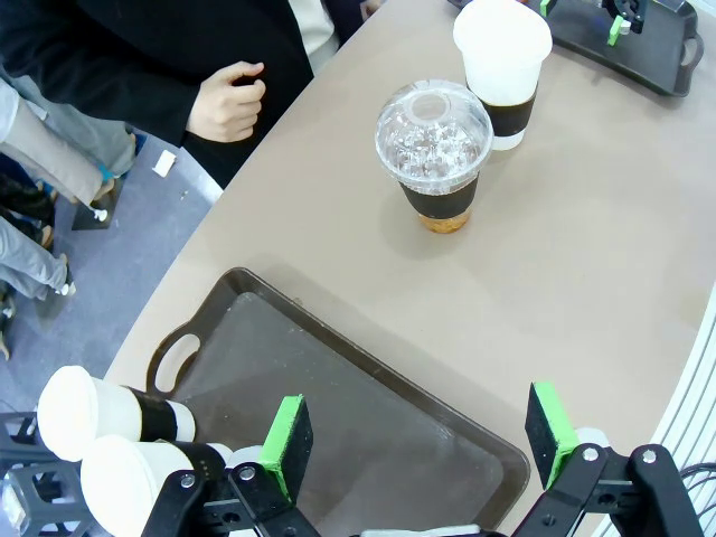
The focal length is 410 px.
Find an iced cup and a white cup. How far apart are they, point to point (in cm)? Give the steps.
Iced cup: pixel (433, 133), depth ≈ 27.9 cm
White cup: pixel (503, 39), depth ≈ 28.7 cm
Offset across the image ≈ 11.8 cm
Depth offset = 28.7 − 27.9 = 0.8 cm
Distance = √(offset across the image² + depth offset²) = √(11.8² + 0.8²) = 11.8 cm
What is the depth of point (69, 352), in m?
1.63
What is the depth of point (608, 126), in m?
0.41
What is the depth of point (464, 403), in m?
0.37
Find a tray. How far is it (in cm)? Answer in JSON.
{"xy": [398, 461], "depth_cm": 37.0}
